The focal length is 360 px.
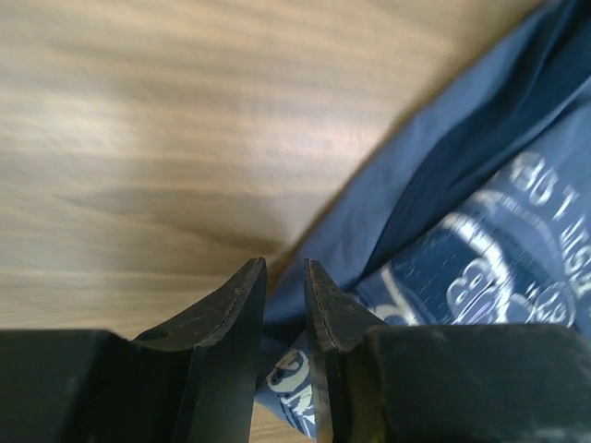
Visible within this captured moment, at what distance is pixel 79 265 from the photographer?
13.9 cm

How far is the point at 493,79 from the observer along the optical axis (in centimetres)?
16.0

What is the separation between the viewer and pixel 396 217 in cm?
16.4

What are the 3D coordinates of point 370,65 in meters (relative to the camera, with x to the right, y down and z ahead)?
(0.031, -0.069, 0.153)

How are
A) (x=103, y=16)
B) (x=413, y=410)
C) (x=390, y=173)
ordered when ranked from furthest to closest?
(x=390, y=173) > (x=103, y=16) > (x=413, y=410)

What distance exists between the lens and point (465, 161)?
0.160m

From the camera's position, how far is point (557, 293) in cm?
19.7

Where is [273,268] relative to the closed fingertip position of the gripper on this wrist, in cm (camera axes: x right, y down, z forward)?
(-0.5, 0.3, 1.6)

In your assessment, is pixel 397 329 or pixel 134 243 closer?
pixel 397 329

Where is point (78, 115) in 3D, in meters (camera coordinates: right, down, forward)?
(-0.077, -0.039, 0.125)

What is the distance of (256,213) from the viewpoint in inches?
6.11

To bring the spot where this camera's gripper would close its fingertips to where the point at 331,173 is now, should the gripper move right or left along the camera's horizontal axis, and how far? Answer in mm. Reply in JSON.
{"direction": "right", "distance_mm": 21}

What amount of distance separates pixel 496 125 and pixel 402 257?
7.3 cm

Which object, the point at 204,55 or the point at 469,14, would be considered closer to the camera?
the point at 204,55

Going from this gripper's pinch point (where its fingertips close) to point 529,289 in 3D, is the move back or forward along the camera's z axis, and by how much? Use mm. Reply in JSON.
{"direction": "forward", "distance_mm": 32}

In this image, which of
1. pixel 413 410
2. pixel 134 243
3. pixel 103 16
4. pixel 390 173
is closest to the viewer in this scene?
pixel 413 410

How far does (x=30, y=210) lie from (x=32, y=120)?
32 mm

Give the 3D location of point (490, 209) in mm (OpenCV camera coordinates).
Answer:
(84, -7, 157)

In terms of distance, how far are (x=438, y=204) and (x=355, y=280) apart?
5.0cm

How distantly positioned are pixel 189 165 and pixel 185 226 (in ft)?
0.081

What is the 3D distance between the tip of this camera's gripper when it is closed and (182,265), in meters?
0.043

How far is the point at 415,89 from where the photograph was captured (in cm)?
16.3

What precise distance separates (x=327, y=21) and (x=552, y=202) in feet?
0.432

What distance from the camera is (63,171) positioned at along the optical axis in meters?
0.128

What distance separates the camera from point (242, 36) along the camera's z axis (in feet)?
0.440

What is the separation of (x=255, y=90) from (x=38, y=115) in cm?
7.6

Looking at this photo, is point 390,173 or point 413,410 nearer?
point 413,410
